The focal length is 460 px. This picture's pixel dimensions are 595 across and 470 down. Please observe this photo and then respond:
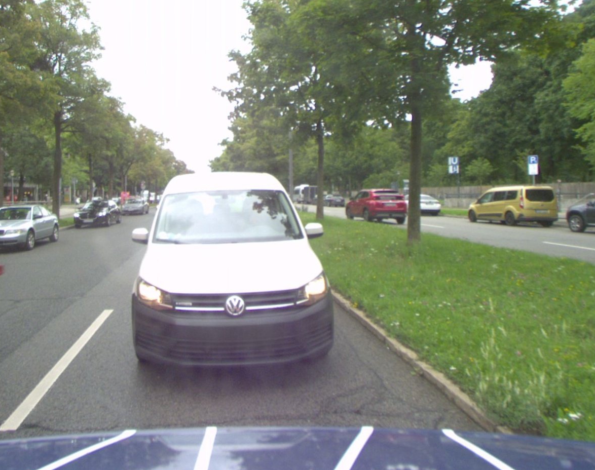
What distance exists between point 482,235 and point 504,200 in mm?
6370

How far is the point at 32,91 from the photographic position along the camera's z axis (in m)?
16.4

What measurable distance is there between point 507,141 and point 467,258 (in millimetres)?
55041

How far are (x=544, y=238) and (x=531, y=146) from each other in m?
46.0

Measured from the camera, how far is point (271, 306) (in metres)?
3.69

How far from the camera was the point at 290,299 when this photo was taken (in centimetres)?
380

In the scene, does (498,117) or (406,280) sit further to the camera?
(498,117)

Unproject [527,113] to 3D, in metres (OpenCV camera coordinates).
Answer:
(25.30, -14.19, 57.83)

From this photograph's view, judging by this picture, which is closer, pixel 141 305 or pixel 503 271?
pixel 141 305

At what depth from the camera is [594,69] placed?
36457 millimetres

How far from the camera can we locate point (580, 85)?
38334mm

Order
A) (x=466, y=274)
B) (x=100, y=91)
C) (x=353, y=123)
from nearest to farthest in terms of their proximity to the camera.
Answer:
(x=466, y=274) → (x=353, y=123) → (x=100, y=91)

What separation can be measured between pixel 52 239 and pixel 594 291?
48.7 ft

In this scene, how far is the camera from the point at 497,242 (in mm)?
15643

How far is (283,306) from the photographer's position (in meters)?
3.72

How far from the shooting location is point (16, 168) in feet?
158

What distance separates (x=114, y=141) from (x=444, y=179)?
49944 mm

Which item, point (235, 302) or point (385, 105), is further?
point (385, 105)

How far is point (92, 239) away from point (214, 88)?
24.4 feet

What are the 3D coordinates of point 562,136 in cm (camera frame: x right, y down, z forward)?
(2855, -1127, 5755)

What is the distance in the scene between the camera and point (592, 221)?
19.2 meters

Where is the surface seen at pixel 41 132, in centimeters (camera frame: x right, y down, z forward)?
(-1542, -611, 2490)

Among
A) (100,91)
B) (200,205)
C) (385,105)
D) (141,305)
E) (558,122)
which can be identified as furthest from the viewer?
(558,122)
